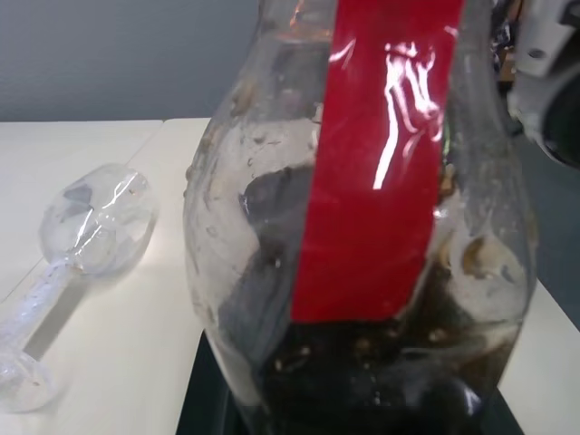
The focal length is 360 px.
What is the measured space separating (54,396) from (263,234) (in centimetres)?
20.5

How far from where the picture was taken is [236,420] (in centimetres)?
7.0

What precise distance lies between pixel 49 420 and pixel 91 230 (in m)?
0.12

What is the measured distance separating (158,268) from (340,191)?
0.25 metres

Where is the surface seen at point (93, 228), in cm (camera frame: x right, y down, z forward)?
(-13.7, 0.6, 24.6)

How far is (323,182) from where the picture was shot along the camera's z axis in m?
0.06

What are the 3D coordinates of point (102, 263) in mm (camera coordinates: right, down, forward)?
(-132, 31, 250)

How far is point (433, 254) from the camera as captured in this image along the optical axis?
0.06 meters

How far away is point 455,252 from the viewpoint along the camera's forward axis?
0.06 meters

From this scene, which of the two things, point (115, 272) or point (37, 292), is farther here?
point (115, 272)

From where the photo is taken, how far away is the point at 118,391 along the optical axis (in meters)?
0.20

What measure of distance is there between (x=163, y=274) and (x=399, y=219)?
249 mm

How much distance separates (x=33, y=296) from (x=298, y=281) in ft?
0.68

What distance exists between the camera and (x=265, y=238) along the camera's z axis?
6.5 cm

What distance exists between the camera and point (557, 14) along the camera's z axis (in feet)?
0.53

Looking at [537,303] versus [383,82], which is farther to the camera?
[537,303]

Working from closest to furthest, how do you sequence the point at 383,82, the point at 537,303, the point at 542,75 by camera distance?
1. the point at 383,82
2. the point at 542,75
3. the point at 537,303

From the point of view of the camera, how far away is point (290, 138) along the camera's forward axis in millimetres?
67

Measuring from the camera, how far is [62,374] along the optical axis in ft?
0.68

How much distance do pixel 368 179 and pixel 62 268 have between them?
0.23m

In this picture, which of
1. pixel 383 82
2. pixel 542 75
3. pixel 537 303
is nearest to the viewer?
pixel 383 82

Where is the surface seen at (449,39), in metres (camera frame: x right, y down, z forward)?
(0.025, -0.029, 0.056)

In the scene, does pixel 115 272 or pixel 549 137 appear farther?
pixel 115 272
